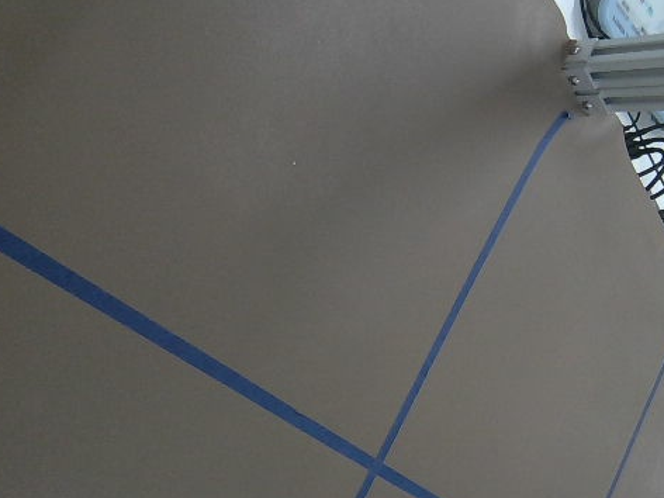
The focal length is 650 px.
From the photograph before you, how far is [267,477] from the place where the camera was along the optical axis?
0.43 meters

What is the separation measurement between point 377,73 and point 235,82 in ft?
0.36

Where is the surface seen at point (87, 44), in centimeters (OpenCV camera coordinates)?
(-12.0, -10.1, 33.0)

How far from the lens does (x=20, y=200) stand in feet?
1.05

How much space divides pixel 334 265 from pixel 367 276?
0.105 feet

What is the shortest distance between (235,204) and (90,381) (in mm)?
127

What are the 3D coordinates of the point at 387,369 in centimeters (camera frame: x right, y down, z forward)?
(4.2, 9.1, 48.9)

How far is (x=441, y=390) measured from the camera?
53.0 centimetres

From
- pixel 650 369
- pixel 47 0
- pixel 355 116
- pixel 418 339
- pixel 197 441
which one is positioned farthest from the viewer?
pixel 650 369

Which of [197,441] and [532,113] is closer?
[197,441]

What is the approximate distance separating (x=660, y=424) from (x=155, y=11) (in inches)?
30.17

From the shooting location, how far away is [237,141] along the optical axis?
1.268 feet

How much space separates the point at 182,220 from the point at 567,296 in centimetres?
41.1

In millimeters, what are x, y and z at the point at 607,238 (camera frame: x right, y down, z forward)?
(283, -11, 661)

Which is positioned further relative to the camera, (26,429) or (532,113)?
(532,113)

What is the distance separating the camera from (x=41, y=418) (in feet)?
1.11

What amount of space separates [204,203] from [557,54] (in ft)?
1.17

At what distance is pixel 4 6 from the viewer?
0.31 metres

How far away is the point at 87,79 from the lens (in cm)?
33.2

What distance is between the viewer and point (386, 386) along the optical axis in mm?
490

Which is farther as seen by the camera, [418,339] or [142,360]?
[418,339]

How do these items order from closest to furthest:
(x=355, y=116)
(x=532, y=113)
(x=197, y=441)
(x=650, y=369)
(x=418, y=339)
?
(x=197, y=441)
(x=355, y=116)
(x=418, y=339)
(x=532, y=113)
(x=650, y=369)

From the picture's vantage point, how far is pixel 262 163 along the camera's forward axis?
0.40 m
